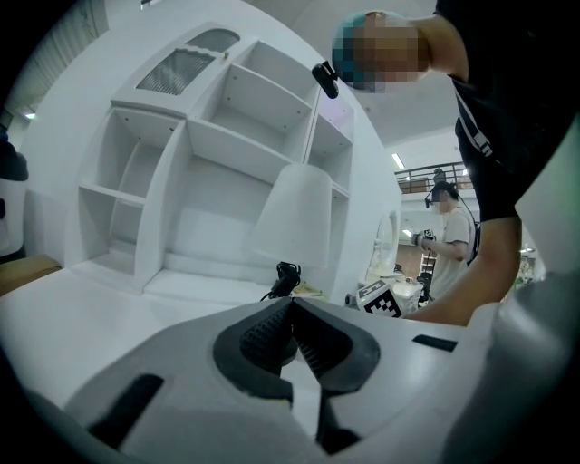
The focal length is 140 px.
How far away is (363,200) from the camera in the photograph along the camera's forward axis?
107.7cm

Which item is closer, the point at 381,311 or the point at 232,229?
the point at 381,311

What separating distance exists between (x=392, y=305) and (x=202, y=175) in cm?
72.7

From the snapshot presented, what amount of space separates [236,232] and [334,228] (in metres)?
0.462

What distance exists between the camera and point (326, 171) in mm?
767

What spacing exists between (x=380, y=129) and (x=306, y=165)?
561.1cm

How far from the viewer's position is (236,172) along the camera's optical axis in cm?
57.7

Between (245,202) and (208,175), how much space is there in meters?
0.202

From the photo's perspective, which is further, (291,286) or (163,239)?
(163,239)

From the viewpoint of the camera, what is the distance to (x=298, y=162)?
47.0 centimetres

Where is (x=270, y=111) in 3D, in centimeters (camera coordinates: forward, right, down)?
(53.5, -9.8, -57.0)

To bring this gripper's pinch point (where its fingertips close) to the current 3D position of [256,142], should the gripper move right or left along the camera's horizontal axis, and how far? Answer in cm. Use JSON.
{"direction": "left", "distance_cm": 11.4}

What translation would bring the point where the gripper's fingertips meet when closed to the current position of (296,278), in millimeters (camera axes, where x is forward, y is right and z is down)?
(131, 3, 35)

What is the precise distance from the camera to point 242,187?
0.600m

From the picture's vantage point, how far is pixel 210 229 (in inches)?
21.35

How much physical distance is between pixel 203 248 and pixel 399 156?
19.038 ft

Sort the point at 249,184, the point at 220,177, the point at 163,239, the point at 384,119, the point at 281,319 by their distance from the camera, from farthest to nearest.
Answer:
the point at 384,119
the point at 249,184
the point at 220,177
the point at 163,239
the point at 281,319

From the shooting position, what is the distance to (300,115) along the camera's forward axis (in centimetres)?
53.1

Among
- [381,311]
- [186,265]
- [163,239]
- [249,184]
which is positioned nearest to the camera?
[381,311]

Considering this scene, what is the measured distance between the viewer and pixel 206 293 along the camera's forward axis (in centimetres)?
39.3

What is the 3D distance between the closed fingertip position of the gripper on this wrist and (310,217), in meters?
0.122

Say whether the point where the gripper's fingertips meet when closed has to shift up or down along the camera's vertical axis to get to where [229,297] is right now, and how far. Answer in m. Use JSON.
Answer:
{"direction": "down", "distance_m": 0.177}

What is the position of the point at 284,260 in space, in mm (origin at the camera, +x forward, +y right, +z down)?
(186, -9, 42)

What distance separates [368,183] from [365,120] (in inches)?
32.50

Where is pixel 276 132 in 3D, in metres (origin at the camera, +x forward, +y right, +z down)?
(0.656, -0.076, -0.534)

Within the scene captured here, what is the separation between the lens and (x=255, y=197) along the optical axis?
2.078 ft

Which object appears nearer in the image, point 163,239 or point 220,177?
point 163,239
